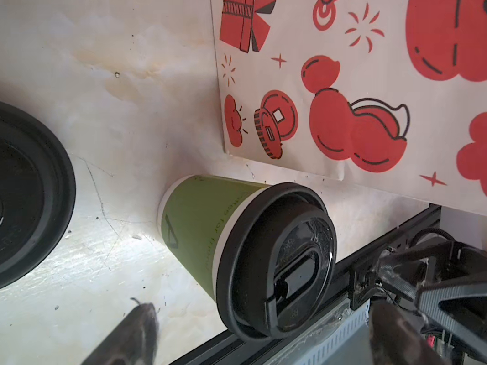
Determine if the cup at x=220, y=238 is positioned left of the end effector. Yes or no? Yes
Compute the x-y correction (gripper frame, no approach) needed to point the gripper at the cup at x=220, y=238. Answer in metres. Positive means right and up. (-0.020, -0.028)
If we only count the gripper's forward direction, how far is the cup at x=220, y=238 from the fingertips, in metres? 0.068
